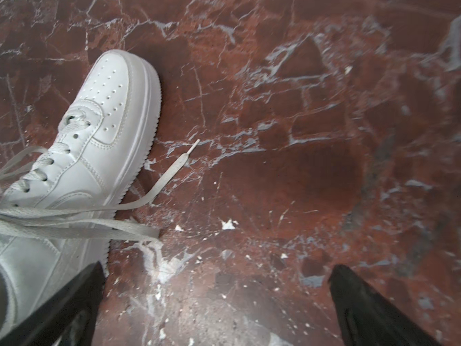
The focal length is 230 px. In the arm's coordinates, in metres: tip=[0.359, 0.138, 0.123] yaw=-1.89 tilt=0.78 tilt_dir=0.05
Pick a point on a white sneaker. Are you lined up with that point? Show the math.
White sneaker: pixel (23, 258)
Going straight down, the gripper lands at: (257, 237)
Offset right in the image ≈ -0.154 m
Offset up in the image ≈ -0.008 m
Image right, in the arm's axes = (cos(yaw), sin(yaw)) = (cos(-1.89), sin(-1.89)) = (-0.314, -0.949)
Image up, in the arm's axes = (-sin(yaw), cos(yaw)) = (0.949, -0.314)
Move = offset right · image right + offset up · image up = -0.154 · (-0.314, -0.949) + (-0.008) · (0.949, -0.314) = (0.041, 0.149) m
New position = tip + move = (0.359, 0.138) + (0.041, 0.149) = (0.400, 0.287) m
Distance to move = √(0.041² + 0.149²) = 0.155 m
Lined up (within 0.02 m)? 0.155 ≥ 0.02, so no
